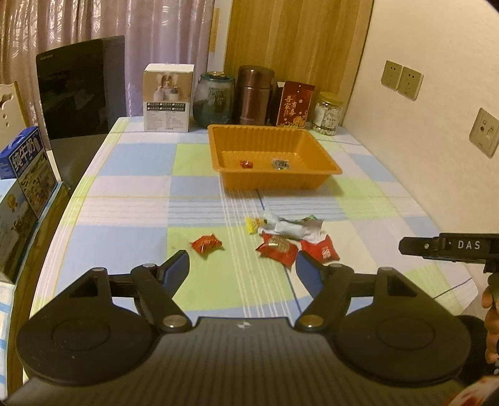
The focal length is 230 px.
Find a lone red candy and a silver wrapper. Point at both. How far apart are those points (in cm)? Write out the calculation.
Lone red candy: at (206, 244), depth ≈ 33.1 cm
Silver wrapper: at (289, 226), depth ≈ 37.8 cm
Difference in the image plane ≈ 13.2 cm
Depth difference = 37.8 - 33.1 = 4.7 cm
Straight-line distance = √(difference in the image plane² + depth difference²) = √(13.2² + 4.7²) = 14.0 cm
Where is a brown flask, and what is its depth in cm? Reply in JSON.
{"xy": [254, 95], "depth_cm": 63.5}
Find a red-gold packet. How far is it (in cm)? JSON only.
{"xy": [277, 245], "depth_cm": 33.5}
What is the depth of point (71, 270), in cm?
26.3
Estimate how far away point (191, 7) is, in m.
1.028
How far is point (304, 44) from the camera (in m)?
0.630
